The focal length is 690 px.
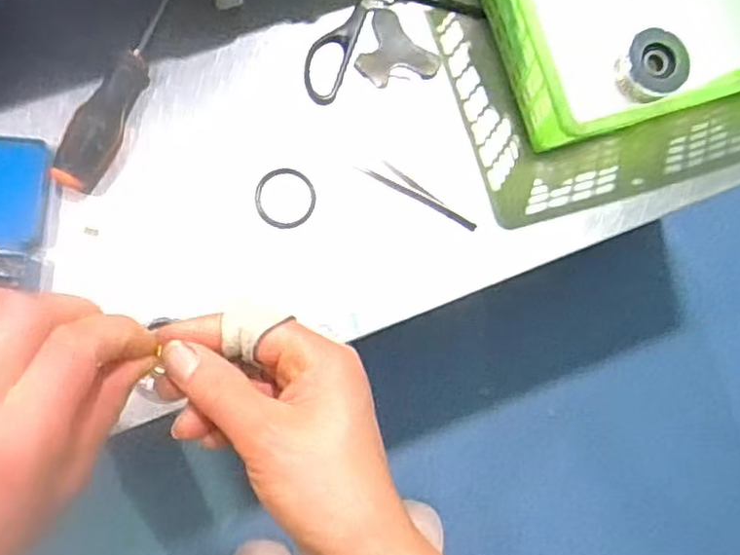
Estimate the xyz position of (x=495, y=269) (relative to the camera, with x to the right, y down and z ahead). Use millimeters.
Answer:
(86, -6, 474)

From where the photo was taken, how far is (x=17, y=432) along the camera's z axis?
242 millimetres

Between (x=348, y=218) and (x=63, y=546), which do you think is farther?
(x=63, y=546)

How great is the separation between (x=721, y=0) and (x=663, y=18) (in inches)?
1.62

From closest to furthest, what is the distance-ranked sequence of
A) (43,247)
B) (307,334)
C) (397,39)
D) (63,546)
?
(307,334), (43,247), (397,39), (63,546)

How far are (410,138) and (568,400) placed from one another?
838 millimetres

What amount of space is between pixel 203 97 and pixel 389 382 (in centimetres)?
77.8

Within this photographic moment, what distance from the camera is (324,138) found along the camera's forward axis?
0.485 metres

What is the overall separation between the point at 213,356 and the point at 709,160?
1.333 feet

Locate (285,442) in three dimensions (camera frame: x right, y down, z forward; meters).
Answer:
(-0.033, 0.064, 0.267)

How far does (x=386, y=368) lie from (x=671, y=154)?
74.5 cm

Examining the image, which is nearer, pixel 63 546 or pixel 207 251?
pixel 207 251

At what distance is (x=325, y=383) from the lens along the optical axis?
0.917 ft

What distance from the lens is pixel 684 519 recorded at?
1257 millimetres

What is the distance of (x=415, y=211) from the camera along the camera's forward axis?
1.578 feet

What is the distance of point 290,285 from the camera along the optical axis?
1.525 feet

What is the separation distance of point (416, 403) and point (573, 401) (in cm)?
27.8

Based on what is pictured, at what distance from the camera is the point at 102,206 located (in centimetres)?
46.6

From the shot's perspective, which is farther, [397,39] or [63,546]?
[63,546]

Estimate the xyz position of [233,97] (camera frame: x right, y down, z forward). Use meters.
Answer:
(-0.097, -0.127, 0.487)

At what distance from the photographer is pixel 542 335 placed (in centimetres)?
121.7

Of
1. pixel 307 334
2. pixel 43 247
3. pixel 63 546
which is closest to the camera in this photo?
pixel 307 334

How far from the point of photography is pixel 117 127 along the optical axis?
0.466 meters
